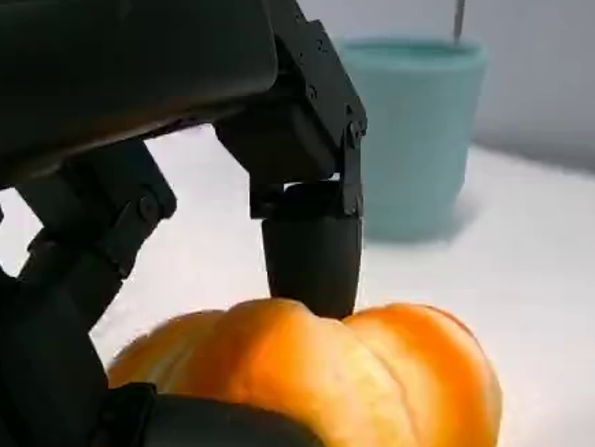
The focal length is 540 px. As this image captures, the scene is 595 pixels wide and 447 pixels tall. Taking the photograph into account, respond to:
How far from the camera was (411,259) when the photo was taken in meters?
0.278

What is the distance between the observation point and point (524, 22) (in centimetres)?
38.1

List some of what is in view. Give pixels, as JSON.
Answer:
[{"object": "orange ridged bread roll", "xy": [347, 414]}]

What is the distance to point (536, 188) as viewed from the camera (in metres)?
0.352

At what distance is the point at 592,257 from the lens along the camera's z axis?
276mm

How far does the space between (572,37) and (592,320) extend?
226 millimetres

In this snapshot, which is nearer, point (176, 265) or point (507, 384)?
point (507, 384)

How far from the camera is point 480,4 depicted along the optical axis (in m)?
0.393

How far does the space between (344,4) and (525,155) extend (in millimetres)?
190

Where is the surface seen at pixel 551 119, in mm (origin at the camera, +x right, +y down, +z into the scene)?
(186, -76, 398)

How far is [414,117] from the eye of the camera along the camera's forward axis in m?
0.260

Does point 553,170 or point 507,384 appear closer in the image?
point 507,384

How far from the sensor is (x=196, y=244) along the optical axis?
0.297 metres

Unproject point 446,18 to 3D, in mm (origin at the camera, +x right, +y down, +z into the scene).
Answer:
(112, -156, 411)

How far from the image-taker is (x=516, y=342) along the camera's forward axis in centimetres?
21.9

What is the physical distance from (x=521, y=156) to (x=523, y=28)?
9.5cm

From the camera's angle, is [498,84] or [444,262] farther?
[498,84]

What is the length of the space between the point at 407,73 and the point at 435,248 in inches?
3.70
